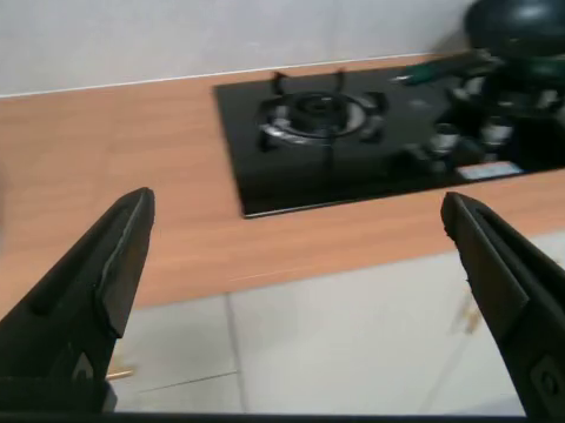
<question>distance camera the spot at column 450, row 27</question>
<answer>86 cm</answer>
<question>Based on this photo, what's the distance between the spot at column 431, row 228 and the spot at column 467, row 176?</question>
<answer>11 cm</answer>
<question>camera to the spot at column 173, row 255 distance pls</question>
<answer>40 cm</answer>
